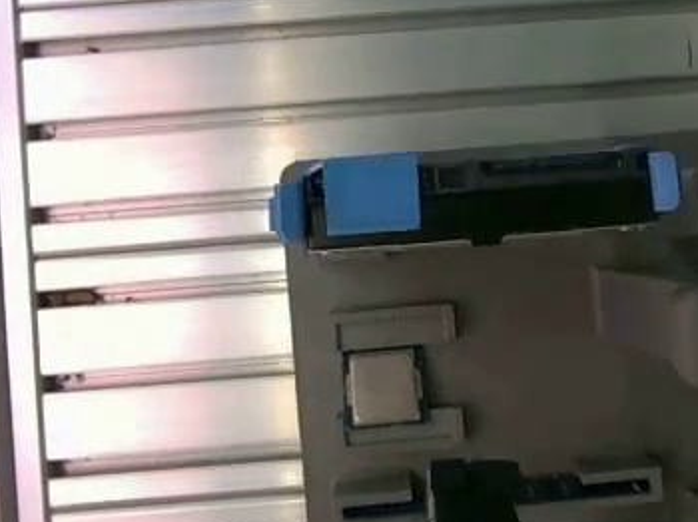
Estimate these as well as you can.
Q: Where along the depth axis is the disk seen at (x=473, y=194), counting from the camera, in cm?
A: approximately 22.0 cm
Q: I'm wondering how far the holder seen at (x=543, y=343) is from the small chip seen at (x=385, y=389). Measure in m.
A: approximately 0.076 m
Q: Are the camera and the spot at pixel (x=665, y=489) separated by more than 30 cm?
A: yep
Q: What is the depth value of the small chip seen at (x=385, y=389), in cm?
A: approximately 36.4 cm
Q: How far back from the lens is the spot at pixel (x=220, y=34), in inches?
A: approximately 15.0 in
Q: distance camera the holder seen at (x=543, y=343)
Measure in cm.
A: approximately 36.8 cm
